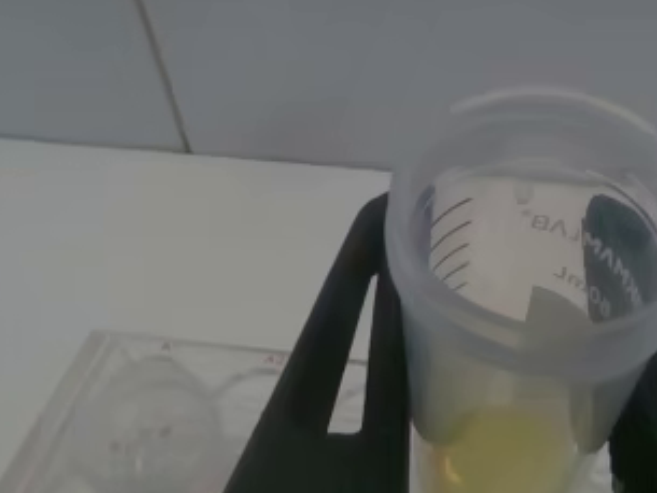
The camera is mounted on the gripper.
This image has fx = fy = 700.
1. Give the depth of pixel (231,382) relative to the camera. Roughly is fine.
30 centimetres from the camera.
2. Depth to pixel (481,31), please. Roughly is fine.
Pixel (481,31) sits about 32 centimetres away.
3. Say how much deeper pixel (332,334) sits than pixel (341,481). Roughly is fine.
Pixel (332,334) sits 2 centimetres further back.
4. is pixel (130,190) further away than 81 centimetres from cam
No.
5. What is the distance between pixel (649,362) and pixel (231,382), measured point to point? Roughly is fine.
Just about 24 centimetres.
6. Need the farther of pixel (67,31) and pixel (649,362) from the camera.
Pixel (67,31) is the more distant one.
7. Distance between pixel (67,31) and pixel (481,31) please
Roughly is fine.
~21 centimetres
